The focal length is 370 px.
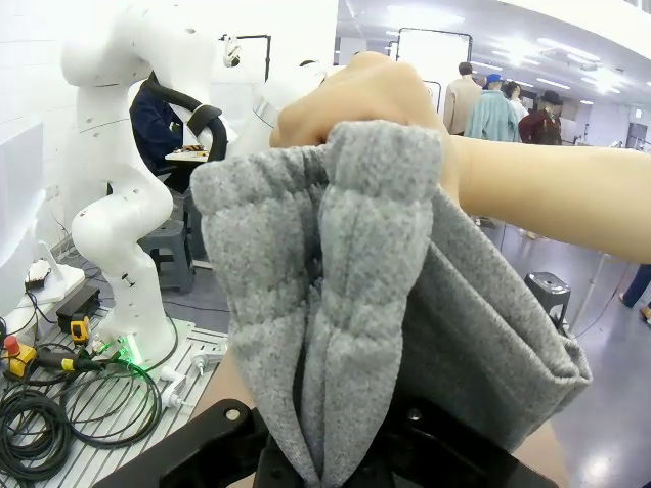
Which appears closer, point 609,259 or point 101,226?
point 101,226

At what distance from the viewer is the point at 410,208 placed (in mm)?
64

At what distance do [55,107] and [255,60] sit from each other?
159.8 cm

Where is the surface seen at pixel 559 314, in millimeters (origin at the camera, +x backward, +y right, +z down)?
(-2047, 1515, 450)

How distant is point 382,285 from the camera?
0.067 meters

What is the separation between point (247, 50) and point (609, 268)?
12.994ft

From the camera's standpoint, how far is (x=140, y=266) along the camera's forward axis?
699mm

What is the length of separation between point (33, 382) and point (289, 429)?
87.7 cm

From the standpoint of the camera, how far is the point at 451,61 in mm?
3962

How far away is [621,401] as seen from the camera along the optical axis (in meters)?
1.511

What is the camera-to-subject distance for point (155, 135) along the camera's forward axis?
2.275m

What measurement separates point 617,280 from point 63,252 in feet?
17.137

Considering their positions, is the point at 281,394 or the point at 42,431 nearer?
the point at 281,394

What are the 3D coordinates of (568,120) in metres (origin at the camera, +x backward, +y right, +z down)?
(-5.108, 4.110, -2.120)

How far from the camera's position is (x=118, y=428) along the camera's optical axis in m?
0.589

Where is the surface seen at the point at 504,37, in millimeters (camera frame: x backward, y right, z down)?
(-4352, 2571, -3000)

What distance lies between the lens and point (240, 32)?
350.9 centimetres

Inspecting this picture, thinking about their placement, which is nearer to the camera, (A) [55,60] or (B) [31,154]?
(B) [31,154]

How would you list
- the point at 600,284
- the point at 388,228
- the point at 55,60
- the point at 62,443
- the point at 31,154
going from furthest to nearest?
the point at 600,284 > the point at 55,60 > the point at 31,154 > the point at 62,443 > the point at 388,228

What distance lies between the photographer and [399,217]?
6.4 centimetres

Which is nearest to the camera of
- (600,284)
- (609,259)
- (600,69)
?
(600,284)

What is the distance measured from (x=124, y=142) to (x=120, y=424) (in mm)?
566

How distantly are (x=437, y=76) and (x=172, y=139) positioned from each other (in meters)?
3.240
